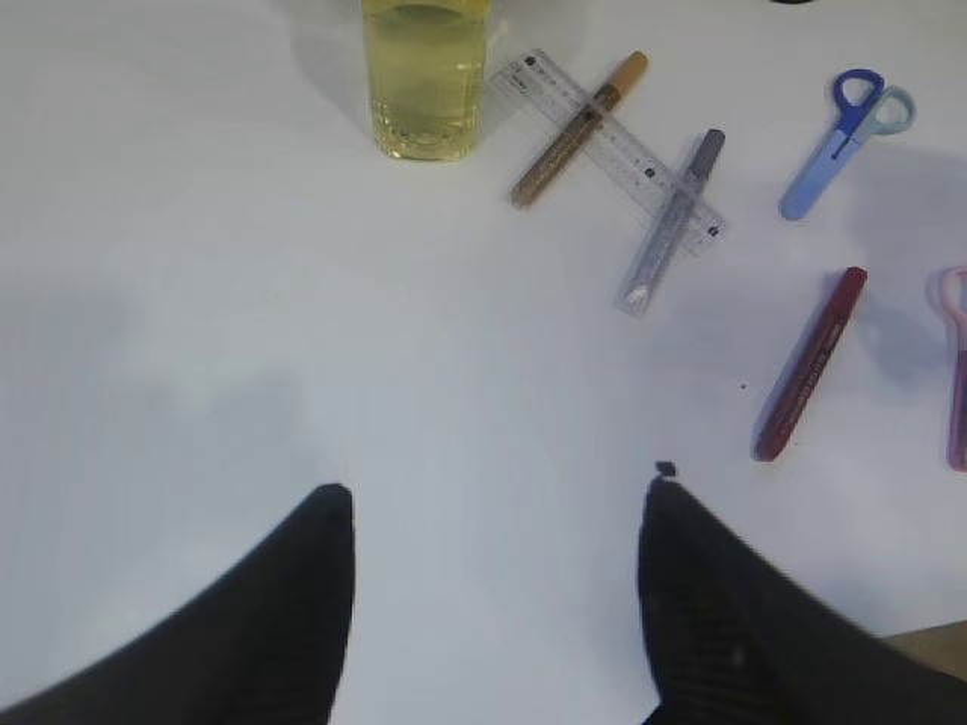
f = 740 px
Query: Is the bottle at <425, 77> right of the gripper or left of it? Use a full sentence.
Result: To center on the bottle at <425, 77>, the arm must translate left.
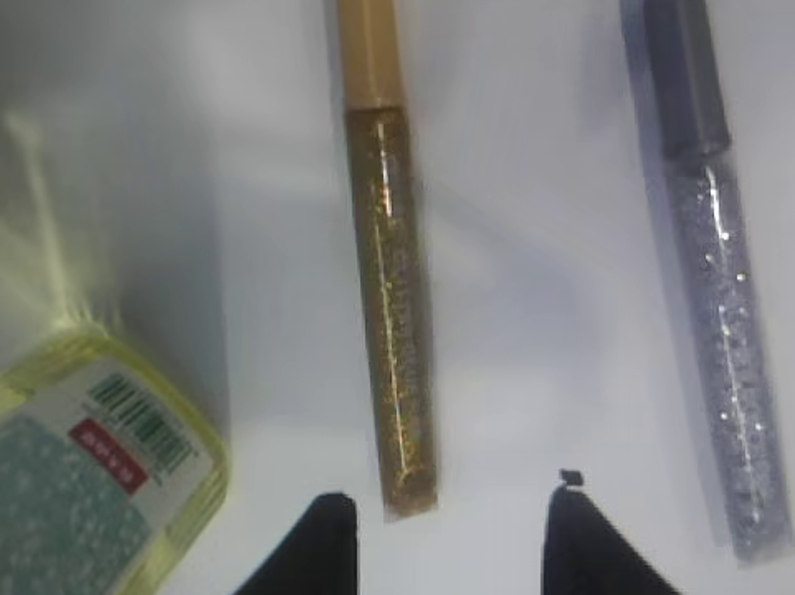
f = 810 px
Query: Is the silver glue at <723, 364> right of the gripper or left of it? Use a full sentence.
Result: To center on the silver glue at <723, 364>, the arm must translate right.
